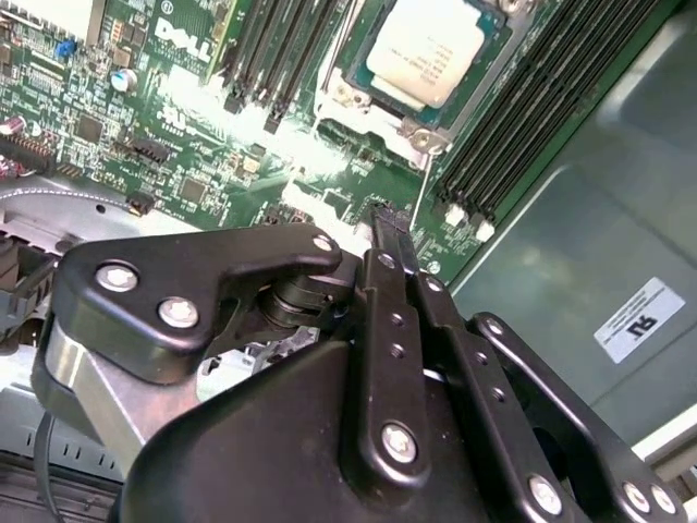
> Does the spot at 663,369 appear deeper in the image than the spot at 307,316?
yep
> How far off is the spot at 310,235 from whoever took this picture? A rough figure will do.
The spot at 310,235 sits about 12 cm away.
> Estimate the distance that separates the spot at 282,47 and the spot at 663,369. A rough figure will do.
Straight line: 20 cm.
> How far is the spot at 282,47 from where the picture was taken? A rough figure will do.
Depth: 20 cm.
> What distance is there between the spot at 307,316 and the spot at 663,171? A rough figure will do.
My estimate is 15 cm.
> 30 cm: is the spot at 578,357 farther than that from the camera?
nope
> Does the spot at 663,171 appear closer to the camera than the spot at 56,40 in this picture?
yep
